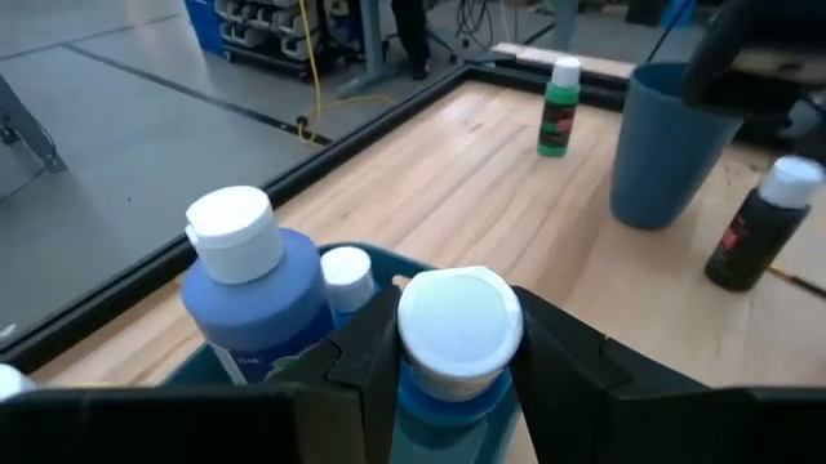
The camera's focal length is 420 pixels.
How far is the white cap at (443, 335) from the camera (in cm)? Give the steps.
True size ≈ 2.6 cm
Edges: (401, 340), (523, 327)
Apparent size = √((523 - 401)² + (340 - 327)²) = 123 px
Distance = focal length × true size / apparent size = 420 × 2.6 / 123 = 8.9 cm
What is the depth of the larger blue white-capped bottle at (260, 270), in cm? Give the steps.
True size ≈ 4.8 cm
Edges: (191, 314), (310, 239)
Apparent size = √((310 - 191)² + (314 - 239)²) = 141 px
Distance = focal length × true size / apparent size = 420 × 4.8 / 141 = 14.3 cm
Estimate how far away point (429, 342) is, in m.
0.08
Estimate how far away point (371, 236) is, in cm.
37.4
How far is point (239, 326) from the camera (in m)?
0.14
